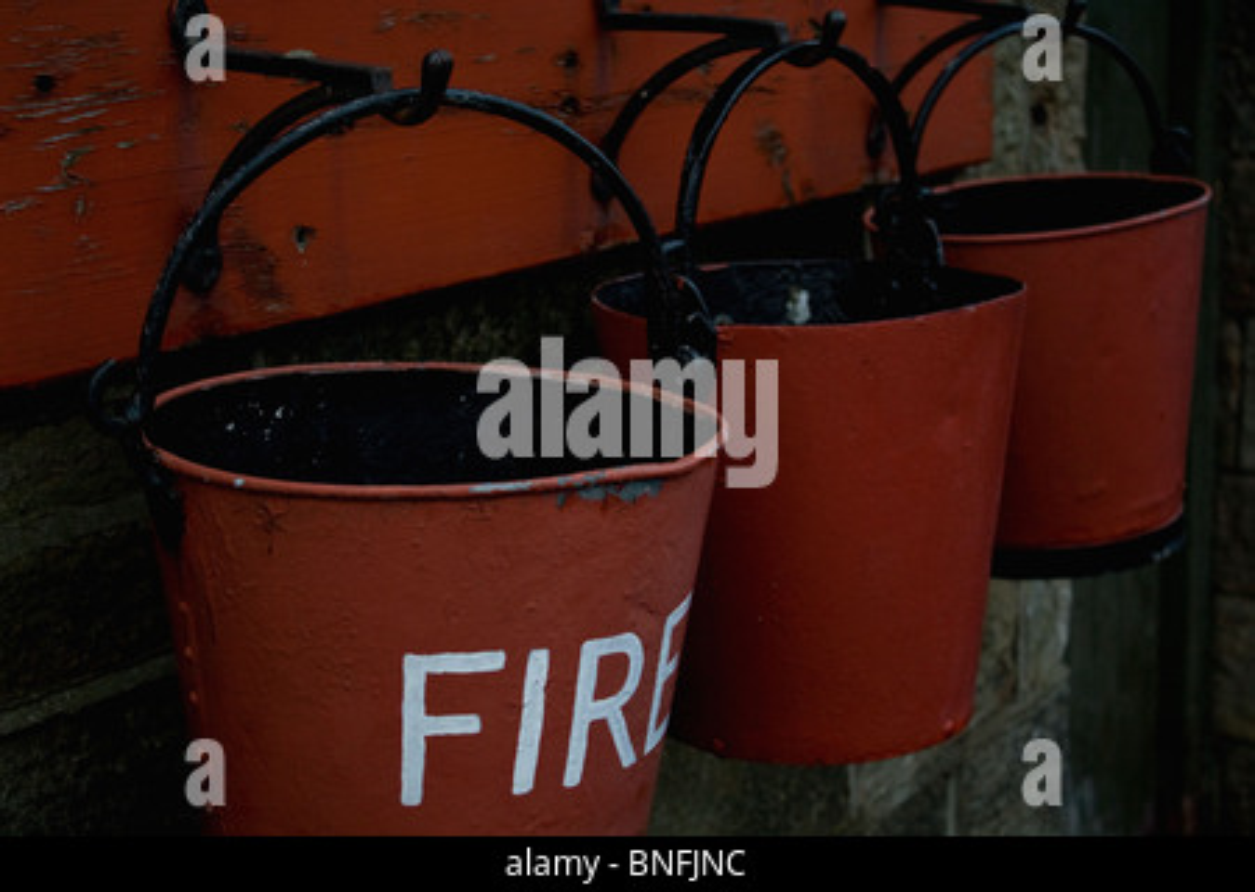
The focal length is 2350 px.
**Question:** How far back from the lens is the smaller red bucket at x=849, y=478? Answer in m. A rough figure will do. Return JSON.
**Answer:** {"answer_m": 1.5}

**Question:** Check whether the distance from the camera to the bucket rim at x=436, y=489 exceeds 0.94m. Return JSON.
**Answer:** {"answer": true}

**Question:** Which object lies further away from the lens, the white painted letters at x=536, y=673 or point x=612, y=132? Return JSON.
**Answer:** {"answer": "point x=612, y=132"}

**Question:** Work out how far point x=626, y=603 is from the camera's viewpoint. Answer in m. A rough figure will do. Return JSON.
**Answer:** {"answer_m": 1.3}

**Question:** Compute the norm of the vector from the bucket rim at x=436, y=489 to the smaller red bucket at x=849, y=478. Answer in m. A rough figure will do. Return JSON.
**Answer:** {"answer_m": 0.4}

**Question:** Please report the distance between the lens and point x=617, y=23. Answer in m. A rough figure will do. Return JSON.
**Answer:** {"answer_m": 1.7}

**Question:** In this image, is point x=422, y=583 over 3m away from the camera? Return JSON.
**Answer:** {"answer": false}

